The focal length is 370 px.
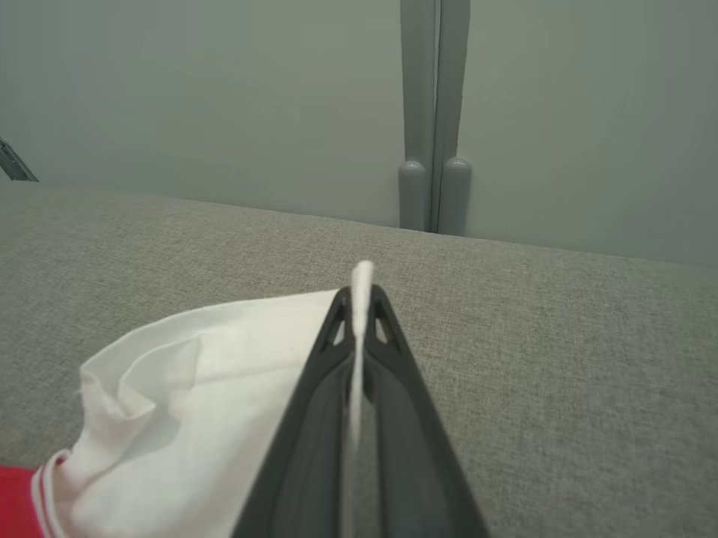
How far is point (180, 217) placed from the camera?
0.915 feet

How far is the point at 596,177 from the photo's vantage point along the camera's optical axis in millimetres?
453

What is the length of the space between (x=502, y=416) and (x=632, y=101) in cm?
40.2

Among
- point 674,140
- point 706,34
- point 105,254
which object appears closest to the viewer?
point 105,254

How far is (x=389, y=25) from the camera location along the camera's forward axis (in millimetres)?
397

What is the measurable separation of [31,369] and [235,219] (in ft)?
0.490

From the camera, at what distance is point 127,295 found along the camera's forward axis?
8.34 inches

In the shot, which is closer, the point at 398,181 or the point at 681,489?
the point at 681,489

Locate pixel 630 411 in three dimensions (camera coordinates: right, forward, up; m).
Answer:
(0.106, 0.144, -0.056)

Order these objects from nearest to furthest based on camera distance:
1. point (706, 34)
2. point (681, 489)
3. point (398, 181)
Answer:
point (681, 489) < point (706, 34) < point (398, 181)

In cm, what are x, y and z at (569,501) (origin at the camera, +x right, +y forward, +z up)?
(7.1, 12.4, -7.9)

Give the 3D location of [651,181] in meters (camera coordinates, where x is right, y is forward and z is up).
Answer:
(0.343, 0.433, 0.103)

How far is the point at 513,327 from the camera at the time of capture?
17.8 centimetres

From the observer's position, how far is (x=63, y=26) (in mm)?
516

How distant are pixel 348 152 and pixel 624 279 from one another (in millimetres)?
408

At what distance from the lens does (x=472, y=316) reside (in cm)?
18.4

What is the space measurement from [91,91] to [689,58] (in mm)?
812

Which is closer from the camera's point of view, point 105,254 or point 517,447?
point 517,447

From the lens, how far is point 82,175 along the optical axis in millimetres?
777

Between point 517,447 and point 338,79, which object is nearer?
point 517,447

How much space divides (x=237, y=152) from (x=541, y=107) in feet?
1.446

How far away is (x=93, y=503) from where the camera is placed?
4.71 inches
